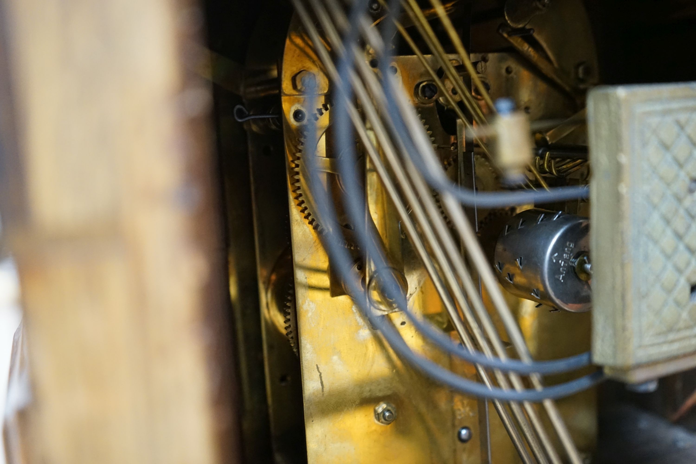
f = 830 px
How wide do my fingers need to spread to hold the wire hook in centimeters? Just the number.
0.7
how far is the small brass gear at column 298, row 175 from the wire hook at column 246, row 116 in real life
Measure in centimeters. Just the number.
5.7
